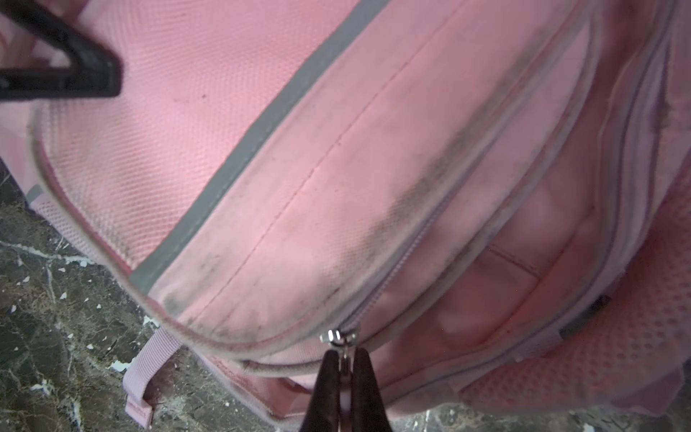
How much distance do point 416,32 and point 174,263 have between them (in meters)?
0.104

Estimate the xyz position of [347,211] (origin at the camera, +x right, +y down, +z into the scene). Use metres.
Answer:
(0.002, -0.004, 0.075)

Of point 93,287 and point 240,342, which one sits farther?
point 93,287

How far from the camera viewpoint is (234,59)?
84 mm

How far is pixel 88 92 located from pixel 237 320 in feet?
0.312

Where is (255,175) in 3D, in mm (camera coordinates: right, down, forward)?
(-28, -14, 77)

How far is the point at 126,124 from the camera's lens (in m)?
0.089

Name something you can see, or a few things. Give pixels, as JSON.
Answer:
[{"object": "metal zip slider", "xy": [337, 336]}]

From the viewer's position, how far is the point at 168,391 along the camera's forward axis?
0.194m

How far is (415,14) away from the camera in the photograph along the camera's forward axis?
75mm

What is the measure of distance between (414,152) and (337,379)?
69 mm

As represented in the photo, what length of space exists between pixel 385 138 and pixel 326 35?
0.132 ft

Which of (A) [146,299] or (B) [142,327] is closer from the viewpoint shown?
(A) [146,299]

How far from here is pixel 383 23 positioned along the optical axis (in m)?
0.076

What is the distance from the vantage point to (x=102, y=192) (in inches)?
3.51

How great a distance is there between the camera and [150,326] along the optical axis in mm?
202

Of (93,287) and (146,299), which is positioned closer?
(146,299)

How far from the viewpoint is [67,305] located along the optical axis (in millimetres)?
226
